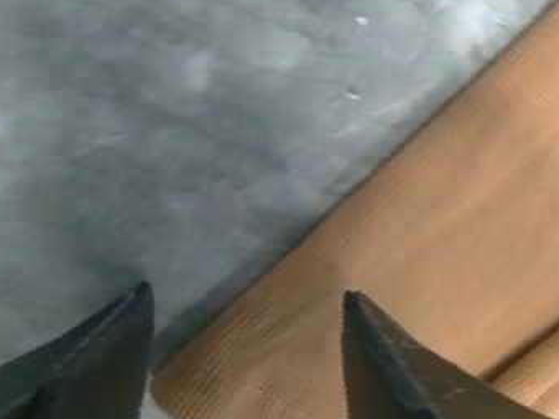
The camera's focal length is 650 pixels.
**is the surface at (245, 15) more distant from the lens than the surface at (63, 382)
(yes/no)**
yes

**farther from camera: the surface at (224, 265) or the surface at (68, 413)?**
the surface at (224, 265)

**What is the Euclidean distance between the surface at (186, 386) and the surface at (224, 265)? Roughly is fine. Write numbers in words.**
three centimetres

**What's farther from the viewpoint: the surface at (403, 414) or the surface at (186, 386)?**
the surface at (186, 386)

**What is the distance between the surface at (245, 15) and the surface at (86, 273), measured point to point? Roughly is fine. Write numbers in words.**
seven centimetres

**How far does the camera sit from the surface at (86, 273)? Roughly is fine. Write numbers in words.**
fourteen centimetres

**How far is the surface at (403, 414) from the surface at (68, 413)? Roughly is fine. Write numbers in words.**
five centimetres

